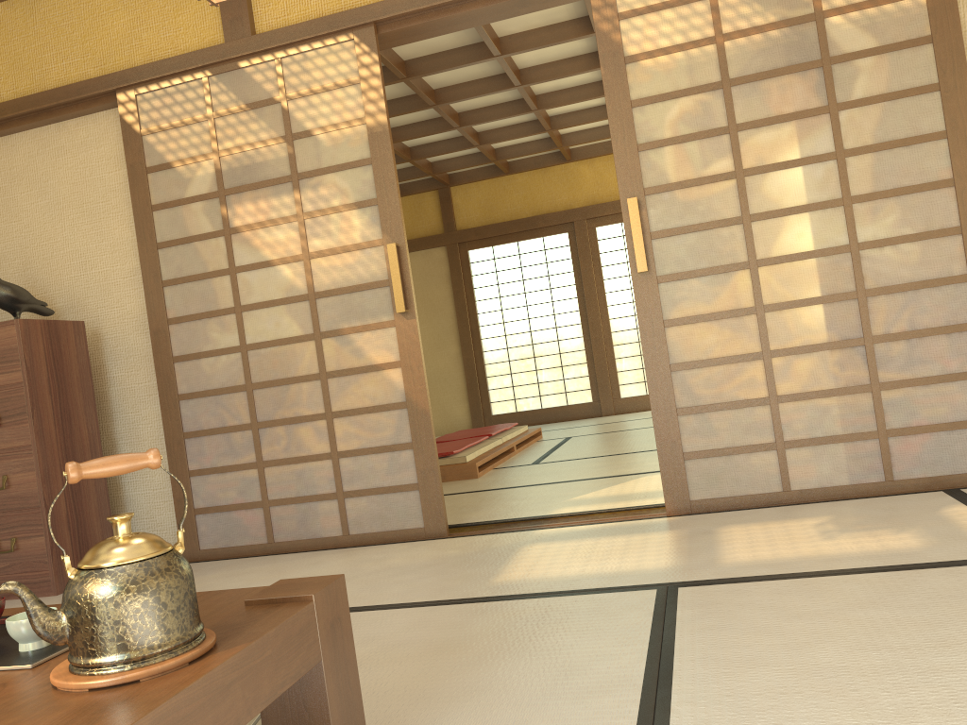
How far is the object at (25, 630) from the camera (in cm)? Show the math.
Edge pixels: (11, 616), (36, 650)
Real span ≈ 6.8 cm
Span in pixels = √((36 − 11)² + (650 − 616)²) = 42 px
Focal length ≈ 840 px
Depth = focal length × real span ÷ span in pixels = 840 × 6.8 ÷ 42 = 136.0 cm
